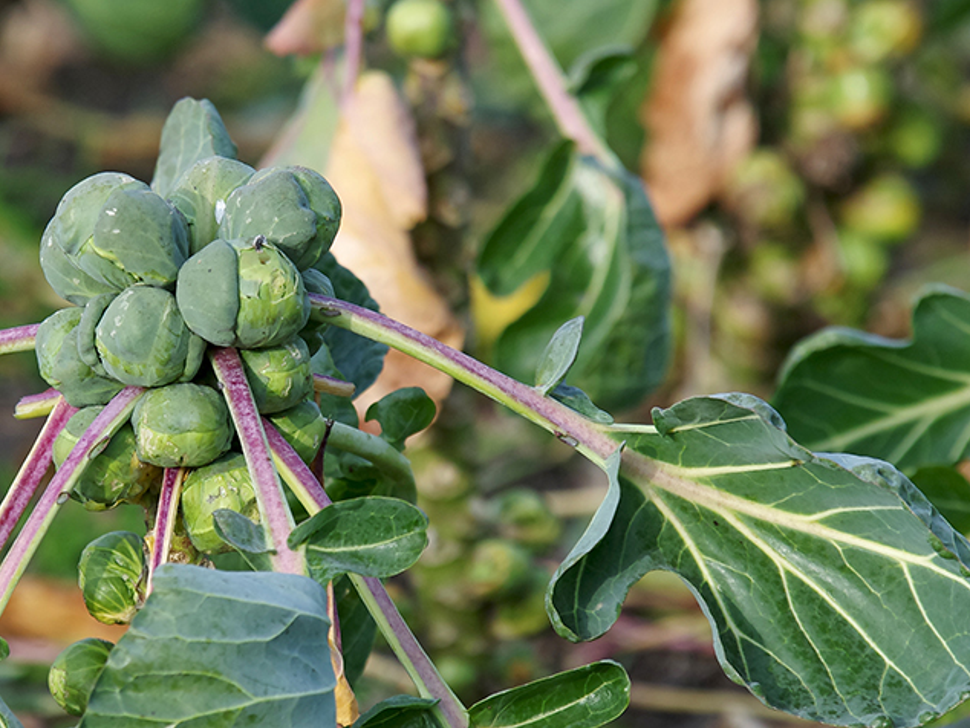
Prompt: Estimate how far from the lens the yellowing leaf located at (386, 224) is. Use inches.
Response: 35.3 in.

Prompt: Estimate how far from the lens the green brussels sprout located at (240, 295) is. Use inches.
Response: 26.5 in.

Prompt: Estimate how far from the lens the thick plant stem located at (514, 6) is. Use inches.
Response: 35.7 in.

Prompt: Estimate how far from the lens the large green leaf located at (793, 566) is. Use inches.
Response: 27.4 in.

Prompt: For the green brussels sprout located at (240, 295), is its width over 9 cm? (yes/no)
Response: No.

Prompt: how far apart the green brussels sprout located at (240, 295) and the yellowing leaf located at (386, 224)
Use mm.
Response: 234 mm.

